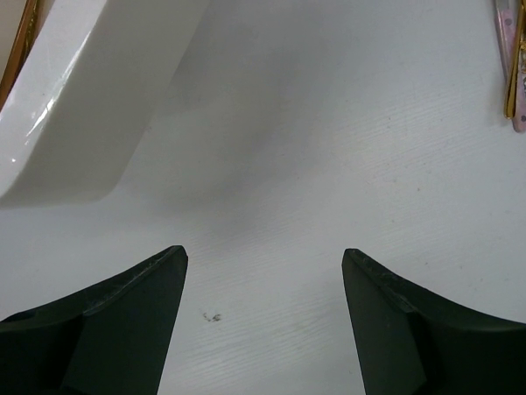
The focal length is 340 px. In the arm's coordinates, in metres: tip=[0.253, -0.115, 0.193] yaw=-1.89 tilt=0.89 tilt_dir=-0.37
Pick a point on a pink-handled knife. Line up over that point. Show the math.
Pink-handled knife: at (506, 22)
Spot straight below the gripper: (260, 234)
Offset right in the image ≈ 0.234 m
Offset up in the image ≈ 0.201 m
Image right, in the arm's axes = (cos(yaw), sin(yaw)) = (cos(-1.89), sin(-1.89)) = (-0.314, -0.949)
Image up, in the arm's axes = (-sin(yaw), cos(yaw)) = (0.949, -0.314)
Move = offset right * image right + offset up * image up = 0.234 * (-0.314, -0.949) + 0.201 * (0.949, -0.314) = (0.117, -0.285) m
Goal = tip + move = (0.253, -0.115) + (0.117, -0.285) = (0.370, -0.400) m
Distance to move = sqrt(0.117^2 + (-0.285)^2) = 0.308 m
Already lined up (within 0.02 m)? 0.308 >= 0.02, so no
